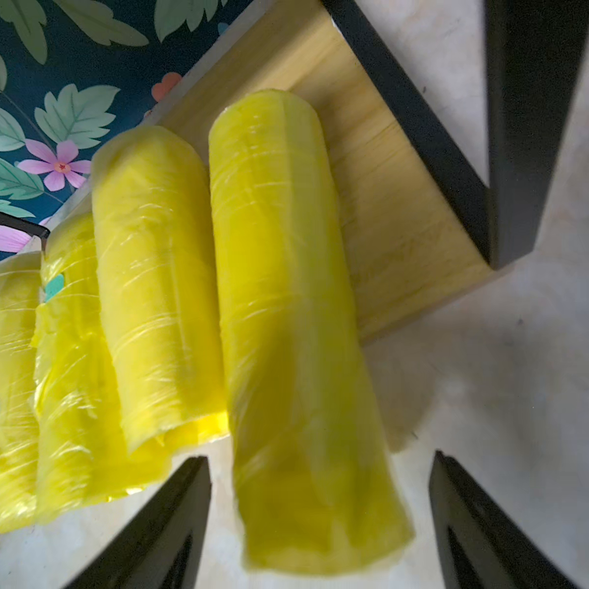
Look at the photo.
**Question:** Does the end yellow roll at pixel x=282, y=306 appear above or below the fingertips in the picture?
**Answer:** above

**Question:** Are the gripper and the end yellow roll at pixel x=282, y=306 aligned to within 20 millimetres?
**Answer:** no

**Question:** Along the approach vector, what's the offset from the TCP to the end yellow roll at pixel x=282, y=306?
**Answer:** 2.7 centimetres

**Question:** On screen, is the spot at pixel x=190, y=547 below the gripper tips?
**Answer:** yes

